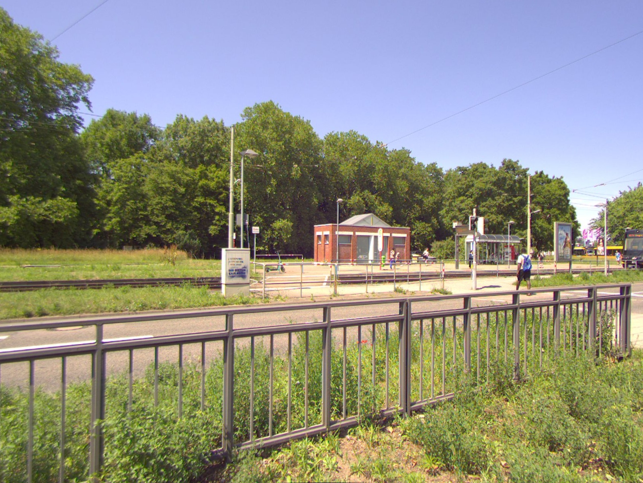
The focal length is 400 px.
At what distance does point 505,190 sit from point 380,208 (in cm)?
1945

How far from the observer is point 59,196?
124ft

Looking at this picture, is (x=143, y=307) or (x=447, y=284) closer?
(x=143, y=307)

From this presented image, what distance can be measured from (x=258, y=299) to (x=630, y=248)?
1331 inches

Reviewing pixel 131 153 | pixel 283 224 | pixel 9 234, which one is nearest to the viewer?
pixel 9 234

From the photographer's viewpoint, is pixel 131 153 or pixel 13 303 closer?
pixel 13 303

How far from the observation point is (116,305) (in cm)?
946

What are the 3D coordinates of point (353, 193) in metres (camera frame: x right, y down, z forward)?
(5.39, -7.65, 66.21)

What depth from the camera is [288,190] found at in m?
56.1

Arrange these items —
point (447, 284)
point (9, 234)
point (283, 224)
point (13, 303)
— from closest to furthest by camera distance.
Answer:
point (13, 303)
point (447, 284)
point (9, 234)
point (283, 224)

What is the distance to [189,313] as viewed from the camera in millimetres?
9654

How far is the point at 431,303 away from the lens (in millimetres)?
11341

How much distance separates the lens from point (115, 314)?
9346 millimetres

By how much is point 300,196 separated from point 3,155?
34.4 m

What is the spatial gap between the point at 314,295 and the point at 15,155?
40137 millimetres

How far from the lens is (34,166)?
39916mm

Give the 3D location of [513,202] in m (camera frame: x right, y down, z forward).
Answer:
(29.66, -5.74, 60.73)

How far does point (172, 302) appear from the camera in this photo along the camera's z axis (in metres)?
10.1

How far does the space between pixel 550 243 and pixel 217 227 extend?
41430 millimetres

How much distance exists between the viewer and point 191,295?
34.9 ft

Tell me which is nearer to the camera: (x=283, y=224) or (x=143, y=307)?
(x=143, y=307)

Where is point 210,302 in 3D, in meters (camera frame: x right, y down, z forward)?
(-2.95, 1.55, 10.57)

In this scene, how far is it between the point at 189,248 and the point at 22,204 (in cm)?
1710
